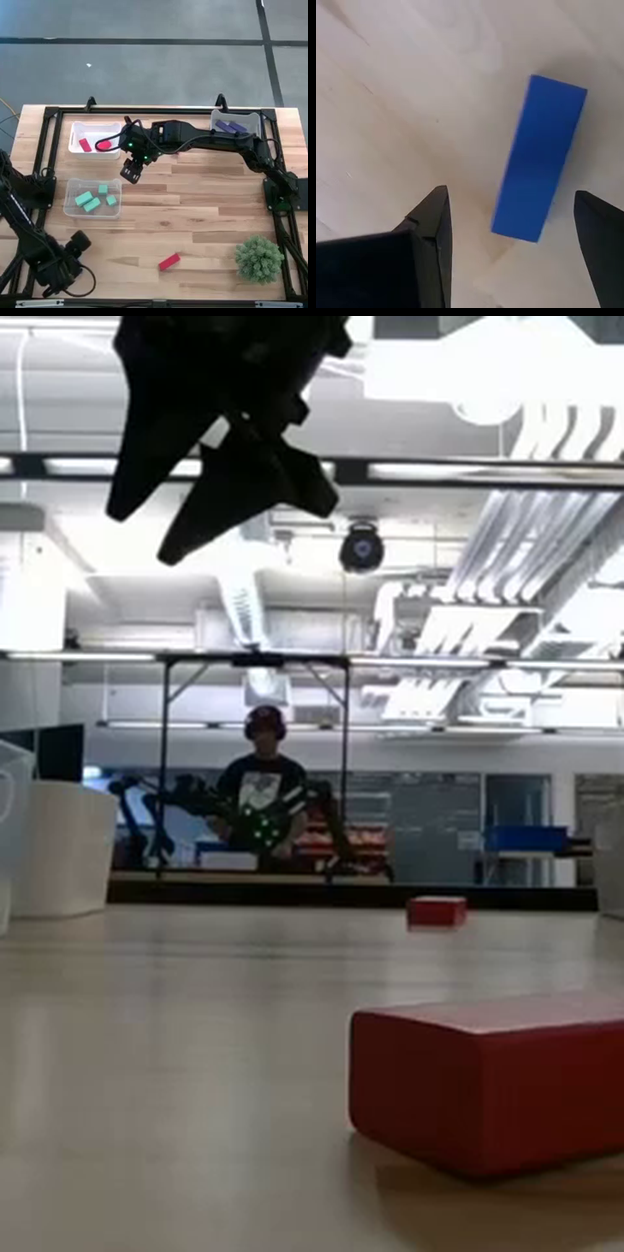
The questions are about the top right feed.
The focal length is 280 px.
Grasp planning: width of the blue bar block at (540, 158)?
About 2.4 cm.
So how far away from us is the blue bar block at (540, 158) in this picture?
About 11.9 cm.
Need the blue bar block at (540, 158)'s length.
About 7.2 cm.
